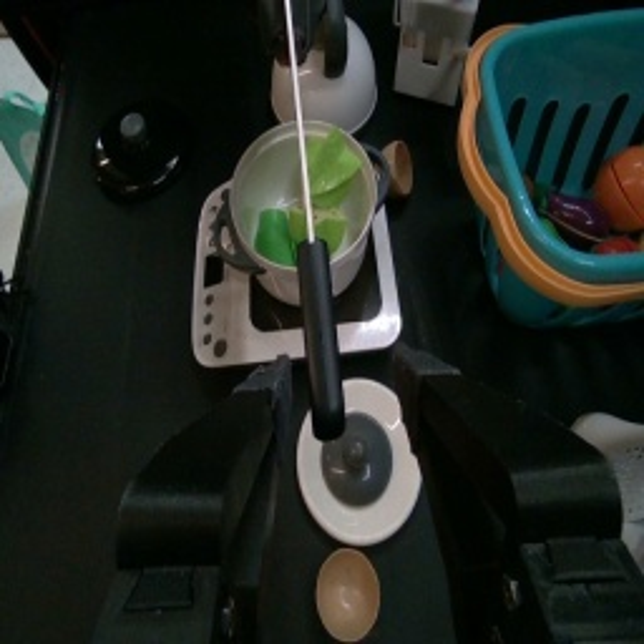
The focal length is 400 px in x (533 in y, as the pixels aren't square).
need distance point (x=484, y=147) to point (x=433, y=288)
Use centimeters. 7.6
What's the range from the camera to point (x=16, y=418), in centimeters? 22.6
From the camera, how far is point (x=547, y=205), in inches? 10.2
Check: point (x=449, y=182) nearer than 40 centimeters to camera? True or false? True.
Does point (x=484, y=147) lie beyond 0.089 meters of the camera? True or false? True.
